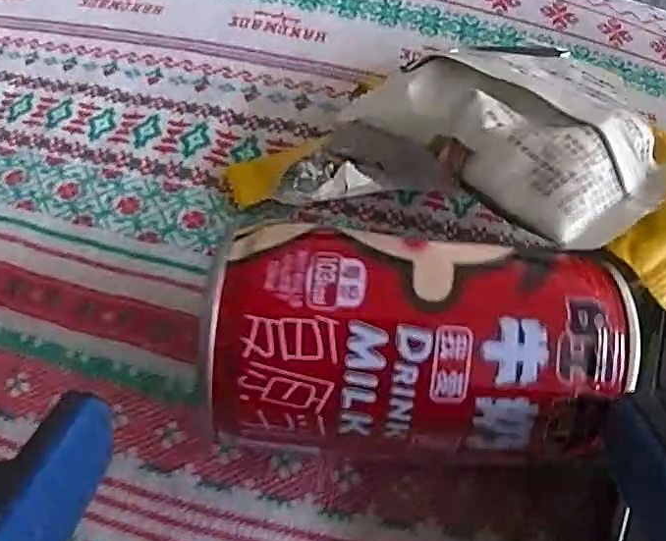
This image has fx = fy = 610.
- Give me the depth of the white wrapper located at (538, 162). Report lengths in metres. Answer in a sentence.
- Looking through the camera, the white wrapper located at (538, 162) is about 0.138 m away.
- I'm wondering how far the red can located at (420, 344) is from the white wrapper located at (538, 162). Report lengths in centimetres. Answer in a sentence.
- Going straight from the white wrapper located at (538, 162) to the red can located at (420, 344) covers 6.1 cm.
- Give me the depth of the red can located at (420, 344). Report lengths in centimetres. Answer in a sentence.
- Measured from the camera, the red can located at (420, 344) is 10.5 cm away.
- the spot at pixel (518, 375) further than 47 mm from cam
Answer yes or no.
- Yes
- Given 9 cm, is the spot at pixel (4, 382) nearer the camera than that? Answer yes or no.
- No
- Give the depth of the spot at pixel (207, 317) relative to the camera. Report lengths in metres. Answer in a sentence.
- Seen from the camera, the spot at pixel (207, 317) lies at a depth of 0.109 m.
